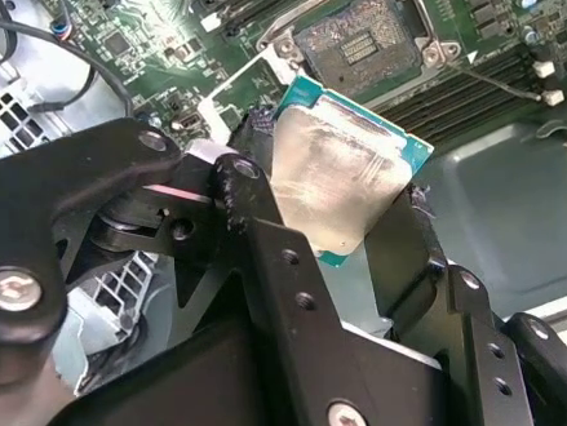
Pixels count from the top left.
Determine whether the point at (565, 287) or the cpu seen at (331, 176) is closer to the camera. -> the cpu seen at (331, 176)
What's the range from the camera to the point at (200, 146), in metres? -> 0.123 metres
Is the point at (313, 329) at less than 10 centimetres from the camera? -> yes
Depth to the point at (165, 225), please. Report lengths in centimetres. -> 10.6 centimetres
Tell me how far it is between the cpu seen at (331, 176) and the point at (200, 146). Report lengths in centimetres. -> 4.0 centimetres
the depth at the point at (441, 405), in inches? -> 3.3 inches
